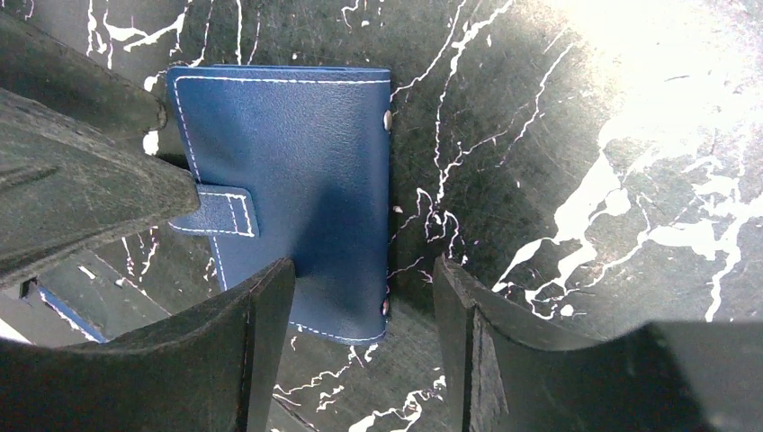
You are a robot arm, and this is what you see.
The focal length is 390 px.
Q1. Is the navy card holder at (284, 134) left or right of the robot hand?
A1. Left

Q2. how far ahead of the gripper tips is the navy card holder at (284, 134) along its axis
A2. About 0.021 meters

